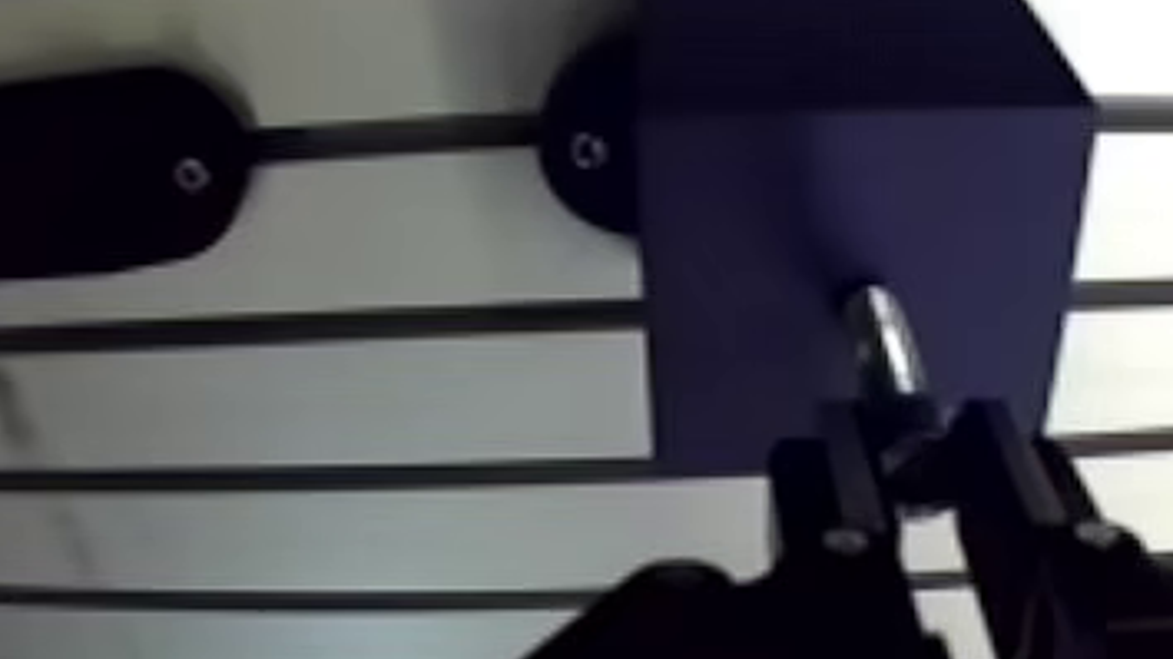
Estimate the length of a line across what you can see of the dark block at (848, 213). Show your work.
True size ~ 7.4 cm
Edges: (633, 220), (1080, 207)
Size in pixels = sqrt((1080 - 633)**2 + (220 - 207)**2) = 447 px
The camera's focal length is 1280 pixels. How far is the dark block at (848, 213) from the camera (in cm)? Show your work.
Depth = focal length * true size / size in pixels = 1280 * 7.4 / 447 = 21.2 cm
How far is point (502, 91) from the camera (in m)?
0.27
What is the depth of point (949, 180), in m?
0.20
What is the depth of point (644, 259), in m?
0.21
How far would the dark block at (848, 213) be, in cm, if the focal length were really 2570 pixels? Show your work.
Depth = focal length * true size / size in pixels = 2570 * 7.4 / 447 = 42.5 cm
